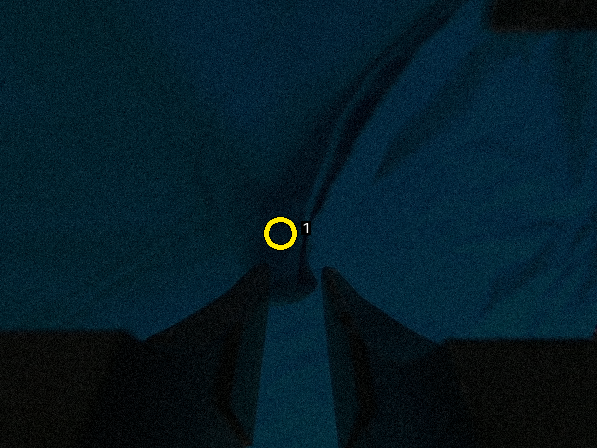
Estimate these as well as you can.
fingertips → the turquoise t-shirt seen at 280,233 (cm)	3
